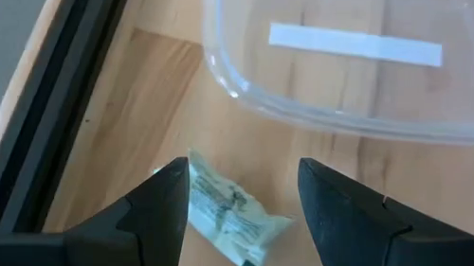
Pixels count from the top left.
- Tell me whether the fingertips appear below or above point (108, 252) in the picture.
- Above.
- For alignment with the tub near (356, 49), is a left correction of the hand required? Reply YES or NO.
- NO.
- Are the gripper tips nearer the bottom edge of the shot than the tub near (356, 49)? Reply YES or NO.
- YES.
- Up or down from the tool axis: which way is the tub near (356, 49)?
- Up.
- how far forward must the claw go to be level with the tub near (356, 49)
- 5.3 centimetres.
